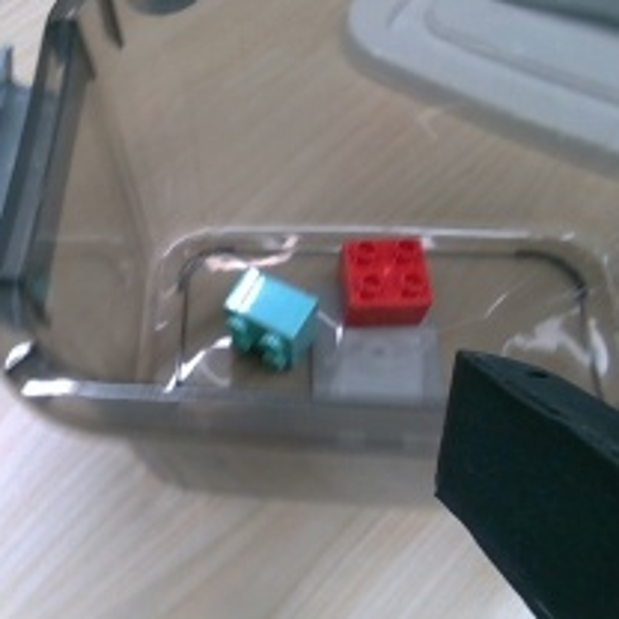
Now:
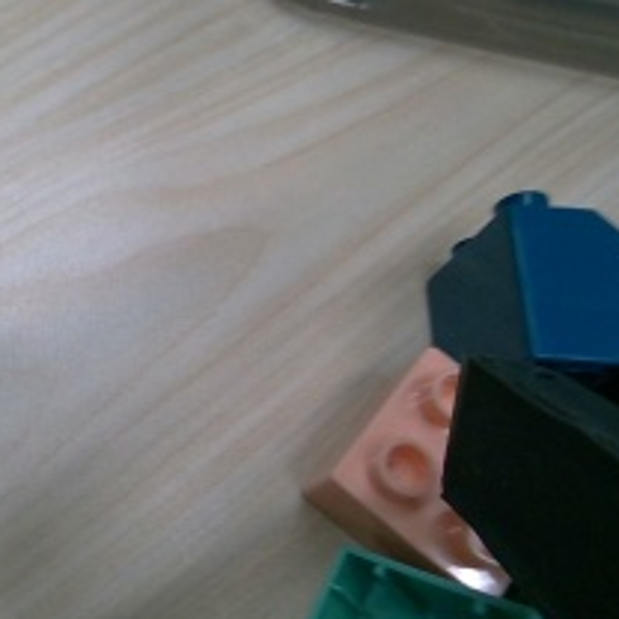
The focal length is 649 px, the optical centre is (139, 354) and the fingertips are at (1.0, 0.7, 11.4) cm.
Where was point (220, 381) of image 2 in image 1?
out of view
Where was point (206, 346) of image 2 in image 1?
out of view
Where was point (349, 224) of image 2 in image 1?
out of view
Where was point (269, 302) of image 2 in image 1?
out of view
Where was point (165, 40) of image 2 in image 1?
[98, 521]
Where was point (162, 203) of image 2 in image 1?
out of view
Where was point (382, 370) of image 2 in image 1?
out of view
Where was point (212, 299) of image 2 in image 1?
out of view
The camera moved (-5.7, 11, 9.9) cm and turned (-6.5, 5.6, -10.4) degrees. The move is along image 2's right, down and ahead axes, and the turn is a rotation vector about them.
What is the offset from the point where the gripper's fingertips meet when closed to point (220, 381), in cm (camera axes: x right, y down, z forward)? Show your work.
In image 1: out of view, so can't triangulate
Depth by eye ≈ 13.2 cm
Right of the camera = (x − centre x) × depth / focal length = (220 − 139) × 13.2 / 649 = 1.6 cm
Down from the camera = (y − centre y) × depth / focal length = (381 − 354) × 13.2 / 649 = 0.5 cm
Offset = (right, down, depth) − fingertips = (1.6, 0.5, 13.2) − (1.0, 0.7, 11.4) = (0.6, -0.2, 1.8) cm
If I closed now, would that point be between the fingertips? no
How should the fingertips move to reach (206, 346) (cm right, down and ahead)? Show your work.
In image 1: out of view, so can't triangulate
Depth by eye ≈ 13.4 cm
Right of the camera = (x − centre x) × depth / focal length = (206 − 139) × 13.4 / 649 = 1.4 cm
Down from the camera = (y − centre y) × depth / focal length = (346 − 354) × 13.4 / 649 = -0.2 cm
Offset = (right, down, depth) − fingertips = (1.4, -0.2, 13.4) − (1.0, 0.7, 11.4) = (0.4, -0.9, 2.0) cm
If I closed now, would that point be between the fingertips? no
